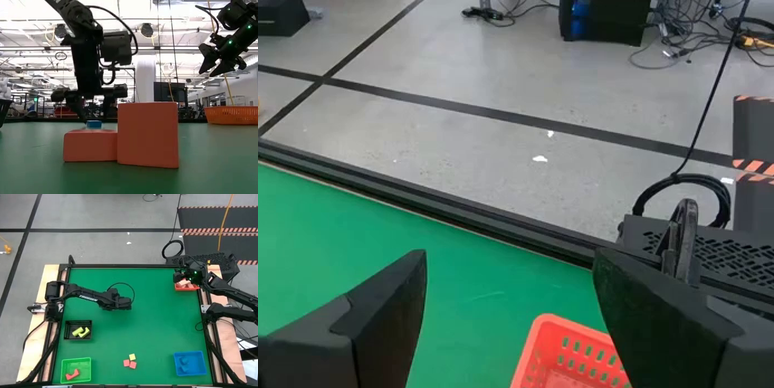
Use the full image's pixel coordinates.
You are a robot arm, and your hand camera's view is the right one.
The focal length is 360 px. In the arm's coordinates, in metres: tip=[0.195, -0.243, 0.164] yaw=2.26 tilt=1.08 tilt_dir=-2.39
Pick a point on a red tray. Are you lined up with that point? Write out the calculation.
Red tray: at (573, 361)
Spot straight below the gripper: (519, 373)
Offset right in the picture ≈ 0.034 m
Offset up in the picture ≈ 0.015 m
Picture right, in the arm's axes = (cos(yaw), sin(yaw)) = (cos(2.26), sin(2.26)) = (-0.636, 0.772)
Picture up, in the arm's axes = (-sin(yaw), cos(yaw)) = (-0.772, -0.636)
Move = offset right · picture right + offset up · picture up = 0.034 · (-0.636, 0.772) + 0.015 · (-0.772, -0.636) = (-0.033, 0.017) m
New position = tip + move = (0.195, -0.243) + (-0.033, 0.017) = (0.162, -0.226) m
Length of the move = √((-0.033)² + 0.017²) = 0.037 m
Lined up (within 0.02 m)? 0.037 ≥ 0.02, so no
